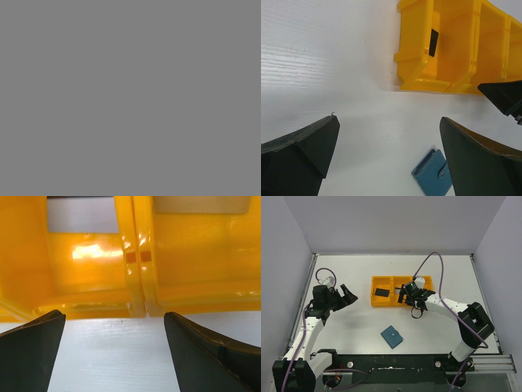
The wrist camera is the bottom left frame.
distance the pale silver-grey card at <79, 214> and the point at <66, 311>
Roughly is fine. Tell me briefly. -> Somewhere around 4 inches.
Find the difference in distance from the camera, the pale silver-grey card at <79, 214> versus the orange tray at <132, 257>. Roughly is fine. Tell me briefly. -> Something like 3 inches.
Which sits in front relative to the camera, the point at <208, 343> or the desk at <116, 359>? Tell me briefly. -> It looks like the point at <208, 343> is nearer.
